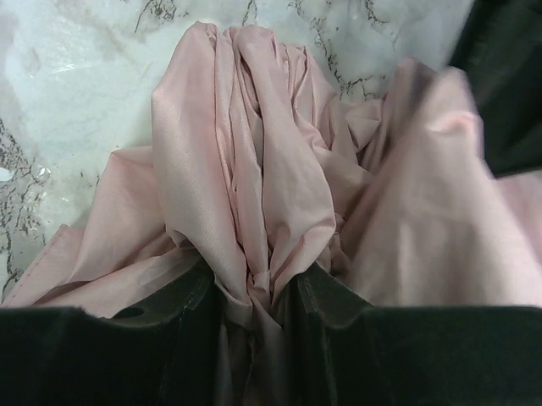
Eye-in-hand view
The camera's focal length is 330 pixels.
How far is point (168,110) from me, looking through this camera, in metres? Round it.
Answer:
0.09
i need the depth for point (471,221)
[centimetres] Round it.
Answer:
9
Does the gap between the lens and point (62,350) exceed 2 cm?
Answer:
yes
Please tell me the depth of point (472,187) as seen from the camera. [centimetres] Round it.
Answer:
10
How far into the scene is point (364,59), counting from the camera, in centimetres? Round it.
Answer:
17
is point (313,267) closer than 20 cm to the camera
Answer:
yes
